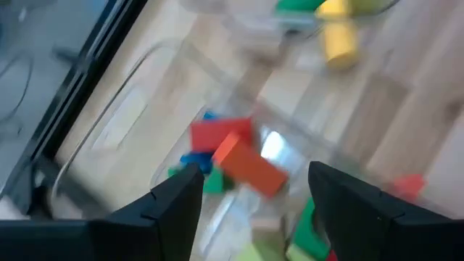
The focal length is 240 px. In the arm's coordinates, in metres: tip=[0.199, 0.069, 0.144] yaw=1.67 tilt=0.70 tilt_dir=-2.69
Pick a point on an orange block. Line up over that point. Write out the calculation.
Orange block: at (243, 165)
Going straight down, the gripper lands at: (283, 190)
Error right in the image: about -0.032 m
Error up in the image: about 0.021 m
Image right, in the arm's axes = (cos(yaw), sin(yaw)) = (cos(1.67), sin(1.67)) = (-0.099, 0.995)
Image up, in the arm's axes = (-sin(yaw), cos(yaw)) = (-0.995, -0.099)
Move = error right * image right + error up * image up = -0.032 * (-0.099, 0.995) + 0.021 * (-0.995, -0.099) = (-0.018, -0.034) m
Goal = tip + move = (0.199, 0.069) + (-0.018, -0.034) = (0.181, 0.035) m
Distance to move = sqrt((-0.018)^2 + (-0.034)^2) = 0.038 m
Lined up before moving (within 0.02 m)? 0.038 >= 0.02, so no
